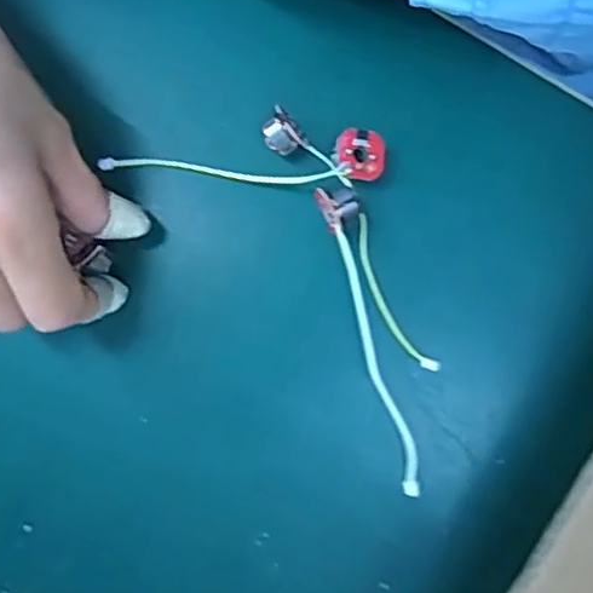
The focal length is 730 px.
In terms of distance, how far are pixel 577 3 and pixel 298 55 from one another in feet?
0.402

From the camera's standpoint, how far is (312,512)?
284mm

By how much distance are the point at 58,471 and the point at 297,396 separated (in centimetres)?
9.3

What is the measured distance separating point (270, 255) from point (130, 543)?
4.49 inches

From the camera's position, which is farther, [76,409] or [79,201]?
[76,409]

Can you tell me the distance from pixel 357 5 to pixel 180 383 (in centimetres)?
17.4

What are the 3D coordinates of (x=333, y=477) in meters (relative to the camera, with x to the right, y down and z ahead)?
(0.014, 0.062, 0.284)

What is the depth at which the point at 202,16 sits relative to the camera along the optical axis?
0.306m

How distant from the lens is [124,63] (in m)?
0.309

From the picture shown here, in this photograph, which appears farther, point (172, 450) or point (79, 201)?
point (172, 450)

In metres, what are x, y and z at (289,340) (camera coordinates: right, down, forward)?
(-0.002, 0.014, 0.289)

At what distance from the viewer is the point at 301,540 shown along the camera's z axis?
0.283 meters

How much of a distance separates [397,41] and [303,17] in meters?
0.043

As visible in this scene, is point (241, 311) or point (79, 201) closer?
point (79, 201)

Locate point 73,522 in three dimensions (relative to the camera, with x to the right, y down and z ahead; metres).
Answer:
(-0.081, 0.078, 0.288)

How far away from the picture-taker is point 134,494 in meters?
0.287

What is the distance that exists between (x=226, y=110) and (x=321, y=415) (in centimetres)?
13.2

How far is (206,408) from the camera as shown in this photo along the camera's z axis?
0.949 ft

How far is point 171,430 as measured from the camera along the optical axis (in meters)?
0.288

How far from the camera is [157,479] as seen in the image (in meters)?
0.288

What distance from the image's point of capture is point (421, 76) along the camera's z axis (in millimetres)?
299
